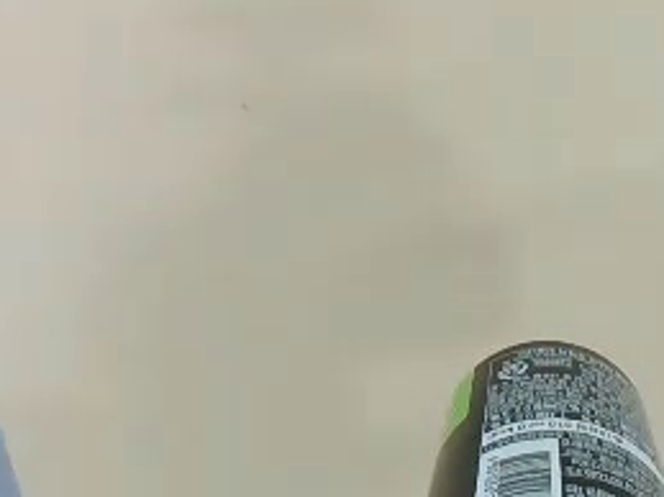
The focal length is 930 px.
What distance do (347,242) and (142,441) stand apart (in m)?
0.155

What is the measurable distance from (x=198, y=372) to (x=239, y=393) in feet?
0.075

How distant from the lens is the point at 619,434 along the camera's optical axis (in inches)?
6.82

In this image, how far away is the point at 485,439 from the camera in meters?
0.177

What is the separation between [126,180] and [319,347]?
122mm

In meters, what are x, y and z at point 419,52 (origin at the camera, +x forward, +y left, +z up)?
(0.402, -0.037, 0.086)

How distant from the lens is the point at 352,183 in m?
0.420

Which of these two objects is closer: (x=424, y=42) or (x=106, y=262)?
(x=424, y=42)

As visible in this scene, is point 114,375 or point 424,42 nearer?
point 424,42

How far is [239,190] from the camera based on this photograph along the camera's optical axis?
1.415ft

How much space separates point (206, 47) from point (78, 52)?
66 millimetres

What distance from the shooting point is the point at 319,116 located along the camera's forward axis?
0.416 metres

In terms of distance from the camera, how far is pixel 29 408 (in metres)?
0.482

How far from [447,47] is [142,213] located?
16.4 centimetres

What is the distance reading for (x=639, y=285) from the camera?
1.324 ft

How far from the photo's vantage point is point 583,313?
0.411 m

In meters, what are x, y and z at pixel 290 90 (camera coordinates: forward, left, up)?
(0.417, 0.019, 0.071)

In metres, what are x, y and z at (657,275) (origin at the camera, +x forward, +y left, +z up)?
(0.401, -0.146, -0.011)

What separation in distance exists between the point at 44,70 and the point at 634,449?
357 mm

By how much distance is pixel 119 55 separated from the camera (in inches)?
16.89

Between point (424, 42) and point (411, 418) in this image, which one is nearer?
point (424, 42)
